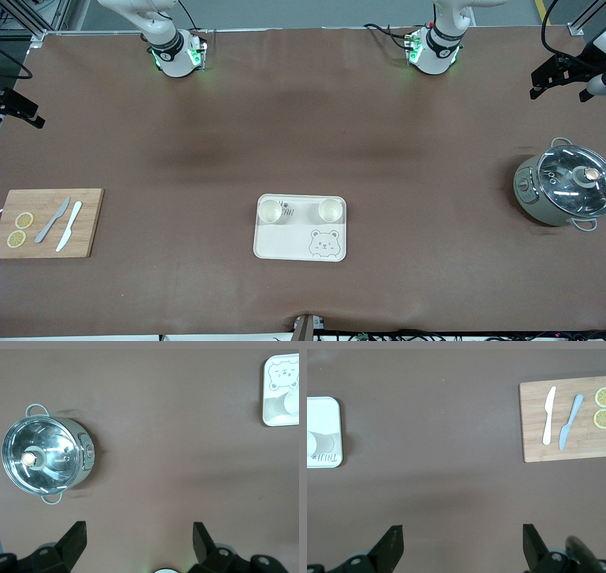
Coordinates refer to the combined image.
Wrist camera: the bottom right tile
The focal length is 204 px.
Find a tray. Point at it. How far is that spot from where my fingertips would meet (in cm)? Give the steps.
Where the fingertips would meet: at (462, 527), depth ≈ 16.4 cm
Tray: at (325, 414), depth ≈ 62.8 cm
Forward = object depth − fingertip depth = 62.8 − 16.4 = 46.4 cm
Right of the fingertips ≈ -45.9 cm
Down from the fingertips ≈ -18.3 cm
Total distance = √(forward² + right² + down²) = √(46.4² + (-45.9)² + (-18.3)²) = 67.8 cm
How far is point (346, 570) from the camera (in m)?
0.10
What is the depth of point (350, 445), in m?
0.64
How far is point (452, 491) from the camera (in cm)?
64.2
